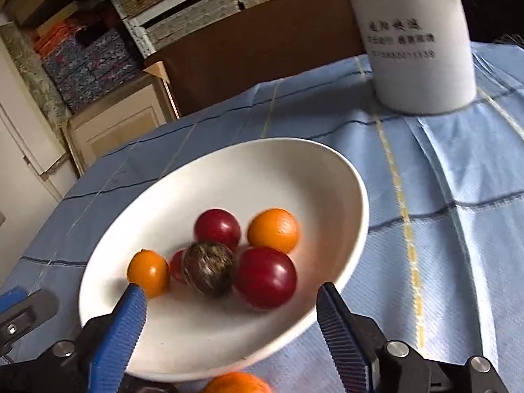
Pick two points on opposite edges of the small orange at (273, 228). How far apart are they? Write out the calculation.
Physical size ~ 3.5 cm
Endpoints: (249, 223), (298, 234)
Apparent size = sqrt((298 - 249)**2 + (234 - 223)**2) = 50 px
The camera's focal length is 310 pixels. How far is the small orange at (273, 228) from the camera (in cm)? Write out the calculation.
Distance from the camera = focal length * physical size / apparent size = 310 * 3.5 / 50 = 21.7 cm
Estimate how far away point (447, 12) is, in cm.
21.0
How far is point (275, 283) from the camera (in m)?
0.173
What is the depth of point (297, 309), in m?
0.180
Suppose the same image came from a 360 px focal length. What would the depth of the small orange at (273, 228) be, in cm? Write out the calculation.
Distance from the camera = focal length * physical size / apparent size = 360 * 3.5 / 50 = 25.2 cm
